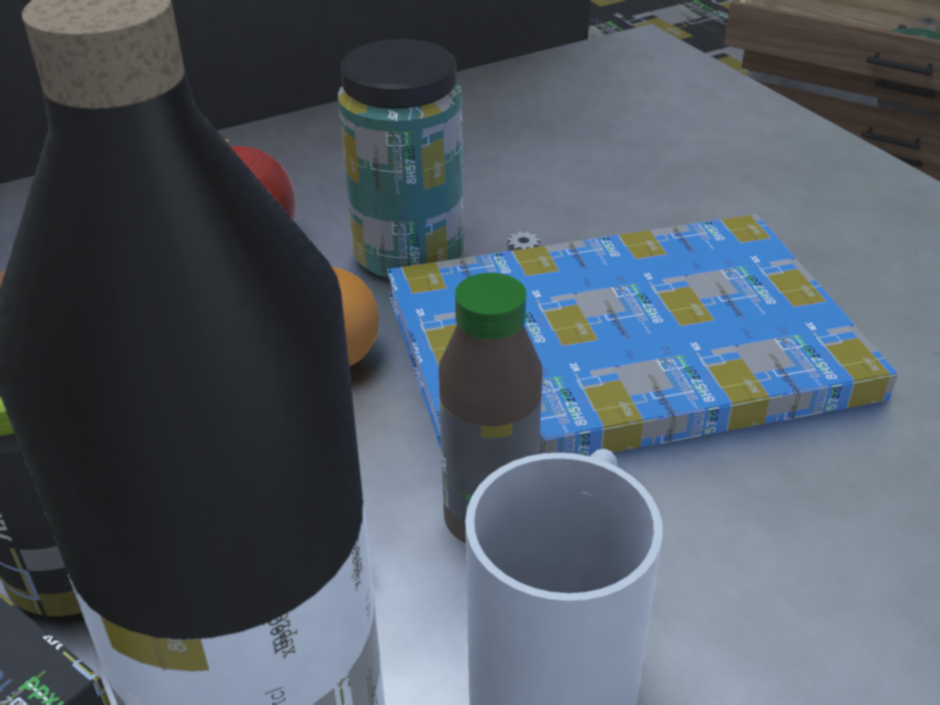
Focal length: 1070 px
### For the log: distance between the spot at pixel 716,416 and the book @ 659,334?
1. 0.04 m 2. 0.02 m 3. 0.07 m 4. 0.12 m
3

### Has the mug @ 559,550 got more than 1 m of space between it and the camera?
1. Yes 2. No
2

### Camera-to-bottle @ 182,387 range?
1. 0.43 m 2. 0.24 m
2

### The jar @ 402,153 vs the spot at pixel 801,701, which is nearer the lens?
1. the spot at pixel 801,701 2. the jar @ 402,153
1

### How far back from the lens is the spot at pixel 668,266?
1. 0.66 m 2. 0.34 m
1

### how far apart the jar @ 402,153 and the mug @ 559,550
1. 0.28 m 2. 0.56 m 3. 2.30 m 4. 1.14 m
1

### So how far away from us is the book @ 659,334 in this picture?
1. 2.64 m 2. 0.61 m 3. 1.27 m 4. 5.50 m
2

